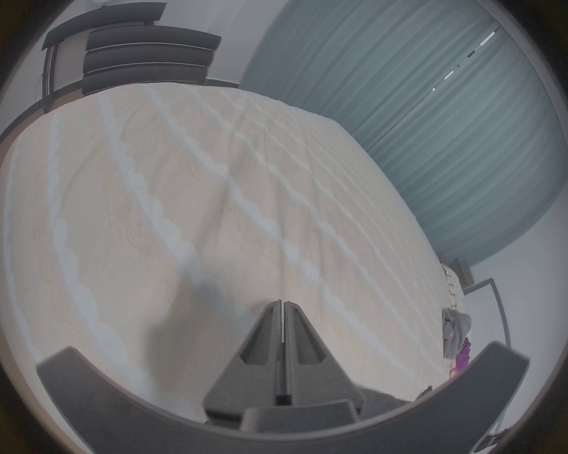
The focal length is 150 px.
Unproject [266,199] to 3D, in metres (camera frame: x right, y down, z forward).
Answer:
(-0.020, -0.032, 0.169)

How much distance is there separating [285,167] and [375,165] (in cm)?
91.4

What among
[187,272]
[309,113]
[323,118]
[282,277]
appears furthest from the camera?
[323,118]

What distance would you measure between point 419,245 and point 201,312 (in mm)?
828

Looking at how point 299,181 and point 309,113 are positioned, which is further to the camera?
point 309,113

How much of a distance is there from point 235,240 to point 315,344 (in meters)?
0.097

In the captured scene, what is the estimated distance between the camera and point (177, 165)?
0.422 ft

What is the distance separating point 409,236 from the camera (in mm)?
501

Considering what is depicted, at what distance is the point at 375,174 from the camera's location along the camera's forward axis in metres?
0.672

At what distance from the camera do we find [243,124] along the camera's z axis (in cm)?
22.8

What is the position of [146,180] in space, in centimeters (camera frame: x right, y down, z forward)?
(-12.1, -4.1, 10.4)

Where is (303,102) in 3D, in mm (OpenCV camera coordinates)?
(203, -1294, 1303)

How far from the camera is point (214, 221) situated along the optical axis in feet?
0.404

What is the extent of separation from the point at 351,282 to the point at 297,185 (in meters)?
0.152

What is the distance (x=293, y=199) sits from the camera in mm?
195

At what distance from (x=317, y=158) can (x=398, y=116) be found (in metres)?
1.310

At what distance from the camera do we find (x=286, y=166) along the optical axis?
228 millimetres

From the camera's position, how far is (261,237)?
141 millimetres

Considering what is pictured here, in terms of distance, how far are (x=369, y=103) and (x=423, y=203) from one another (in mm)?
1024

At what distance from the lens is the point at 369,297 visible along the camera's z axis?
0.614 feet

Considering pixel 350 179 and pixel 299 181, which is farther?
pixel 350 179

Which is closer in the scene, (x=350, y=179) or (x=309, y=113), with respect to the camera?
(x=350, y=179)

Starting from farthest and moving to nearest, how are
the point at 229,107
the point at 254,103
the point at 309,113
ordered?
the point at 309,113
the point at 254,103
the point at 229,107
